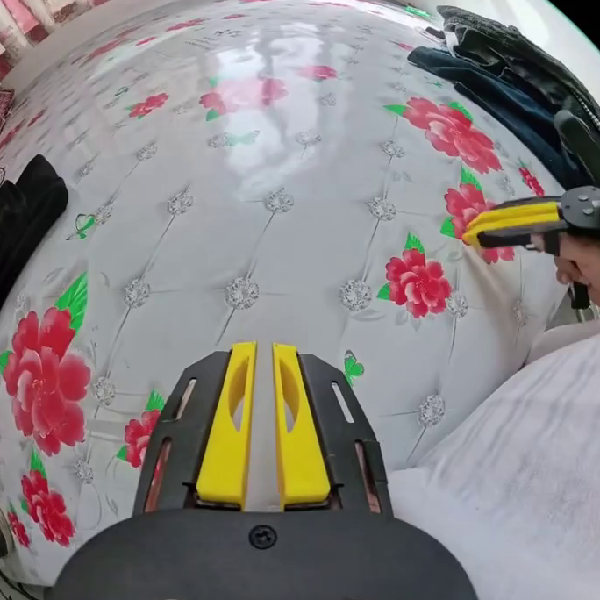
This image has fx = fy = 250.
Comparing the point at (414, 392) and the point at (335, 160), the more distant object is the point at (335, 160).
The point at (335, 160) lies at a distance from the point at (264, 519) of about 38.7 centimetres.
Between the point at (264, 519) and the point at (326, 198), the nearer to the camera turns out to be the point at (264, 519).
In this image, the depth of the point at (261, 218) is roughly 29.1 centimetres.
The point at (92, 163) lies at a distance from the point at (261, 218) of about 36.3 centimetres.
Along the camera's viewing axis, the point at (266, 198) is 30.0 centimetres out.
The camera sees the point at (92, 163) at a depth of 31.7 centimetres.
